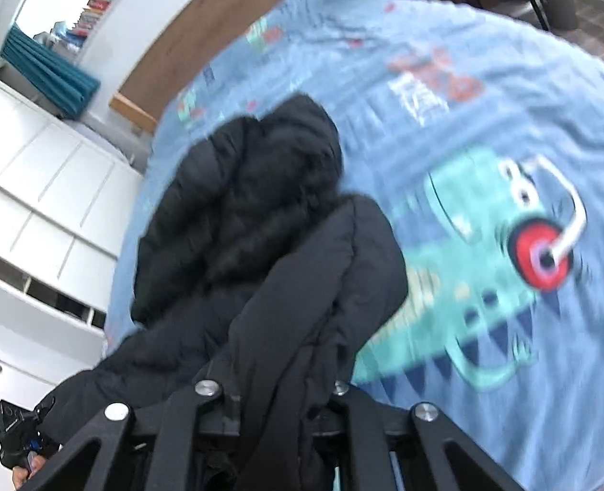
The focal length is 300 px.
the bed at pixel (x=492, y=99) z distance from camera: 27.2cm
direct distance the green crocodile at pixel (x=492, y=276)–the spot at (x=362, y=183): 19.9cm
